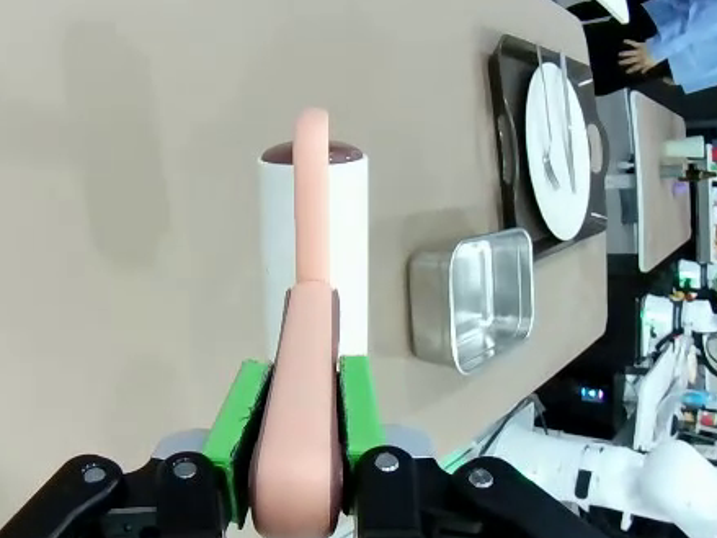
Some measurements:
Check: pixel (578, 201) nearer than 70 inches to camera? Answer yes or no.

yes

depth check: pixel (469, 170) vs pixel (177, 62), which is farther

pixel (469, 170)

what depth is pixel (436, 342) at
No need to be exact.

~21 inches

